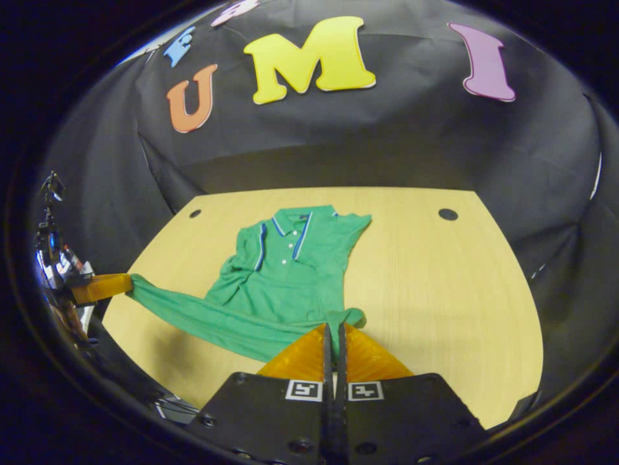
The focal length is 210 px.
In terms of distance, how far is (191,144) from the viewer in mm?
639

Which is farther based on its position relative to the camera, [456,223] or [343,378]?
[456,223]

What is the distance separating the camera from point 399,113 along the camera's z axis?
390 millimetres

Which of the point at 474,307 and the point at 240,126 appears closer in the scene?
the point at 474,307

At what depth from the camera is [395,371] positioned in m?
0.072

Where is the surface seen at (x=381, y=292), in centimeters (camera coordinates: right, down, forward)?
(12.5, 12.0, 33.4)

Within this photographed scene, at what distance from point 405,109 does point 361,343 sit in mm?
533

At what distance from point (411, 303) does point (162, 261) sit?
68.2cm

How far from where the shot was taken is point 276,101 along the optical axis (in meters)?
0.462

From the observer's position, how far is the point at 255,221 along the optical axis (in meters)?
0.586

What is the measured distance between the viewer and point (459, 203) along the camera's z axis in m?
0.481

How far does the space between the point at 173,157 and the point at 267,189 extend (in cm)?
50.0

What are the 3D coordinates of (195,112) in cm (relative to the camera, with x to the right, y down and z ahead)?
(-43.7, -49.2, 54.1)

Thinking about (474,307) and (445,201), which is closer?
(474,307)

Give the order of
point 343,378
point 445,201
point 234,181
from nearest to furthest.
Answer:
point 343,378, point 445,201, point 234,181

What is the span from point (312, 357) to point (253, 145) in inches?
25.60

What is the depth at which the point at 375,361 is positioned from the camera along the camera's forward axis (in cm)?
8.4

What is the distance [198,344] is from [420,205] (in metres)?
0.651

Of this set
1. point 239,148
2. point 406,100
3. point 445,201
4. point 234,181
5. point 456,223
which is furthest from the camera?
point 234,181

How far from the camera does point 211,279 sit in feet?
1.428

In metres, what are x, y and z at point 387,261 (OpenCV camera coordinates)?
(0.155, 0.065, 0.386)

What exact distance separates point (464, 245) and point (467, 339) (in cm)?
24.2

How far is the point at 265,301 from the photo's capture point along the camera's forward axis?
14.14 inches
